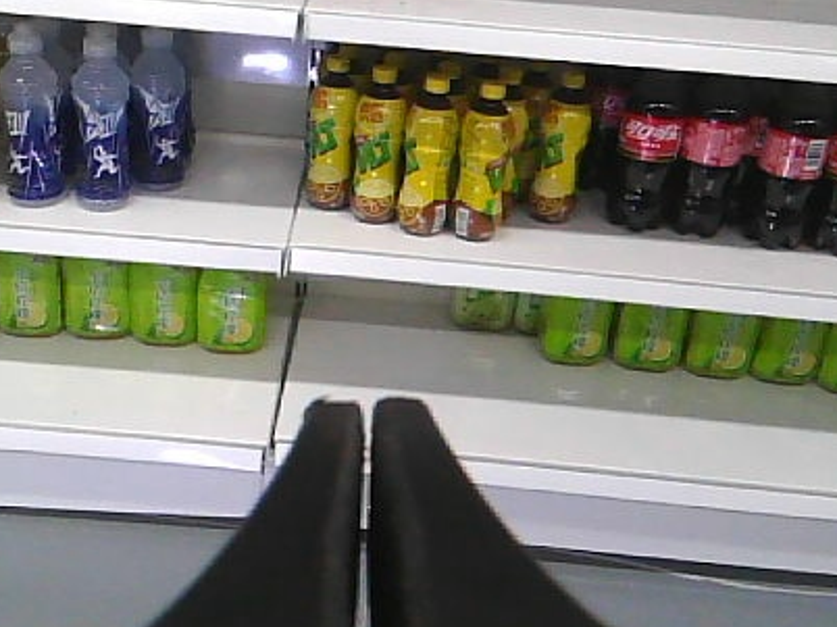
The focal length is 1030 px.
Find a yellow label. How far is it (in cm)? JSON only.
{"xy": [567, 119], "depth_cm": 124.0}
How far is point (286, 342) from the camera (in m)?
1.47
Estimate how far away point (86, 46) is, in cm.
123.5
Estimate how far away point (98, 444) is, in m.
1.27
